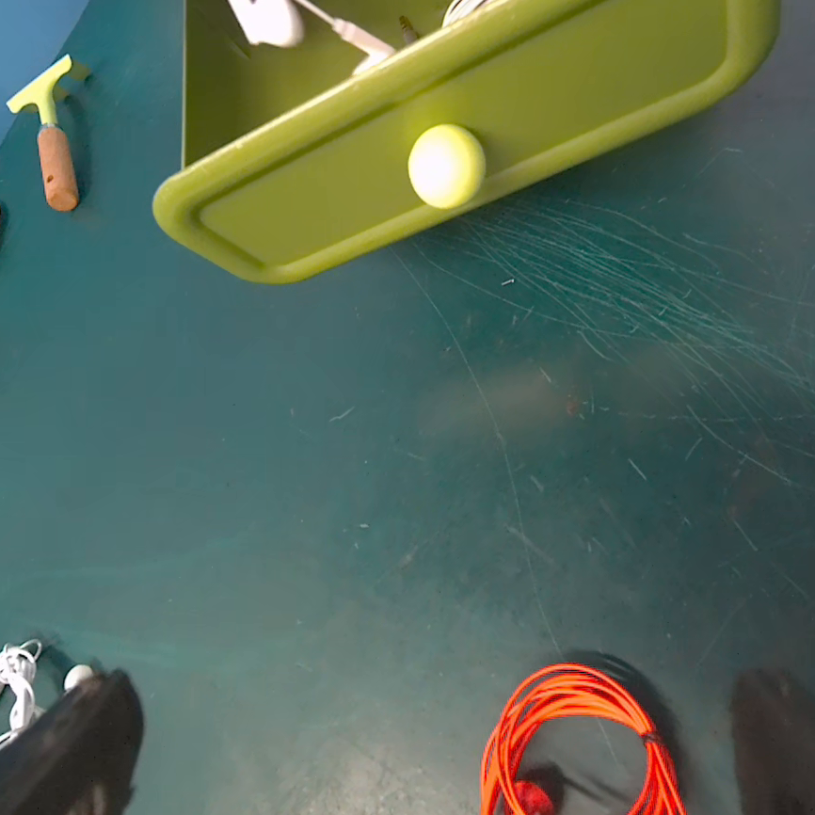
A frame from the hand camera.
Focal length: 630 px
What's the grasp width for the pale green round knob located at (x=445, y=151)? 0.024 m
